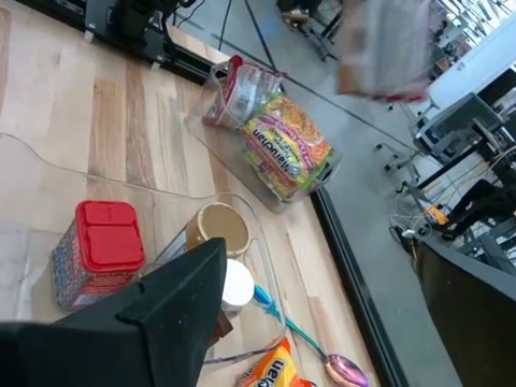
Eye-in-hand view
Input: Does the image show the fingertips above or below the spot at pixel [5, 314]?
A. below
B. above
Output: B
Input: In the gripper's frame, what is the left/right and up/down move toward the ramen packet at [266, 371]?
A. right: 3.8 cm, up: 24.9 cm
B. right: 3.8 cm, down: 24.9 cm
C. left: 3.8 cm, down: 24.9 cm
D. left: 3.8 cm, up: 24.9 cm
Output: C
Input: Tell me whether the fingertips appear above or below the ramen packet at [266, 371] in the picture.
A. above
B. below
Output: A
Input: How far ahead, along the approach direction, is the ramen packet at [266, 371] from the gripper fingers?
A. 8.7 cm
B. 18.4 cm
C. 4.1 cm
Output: B
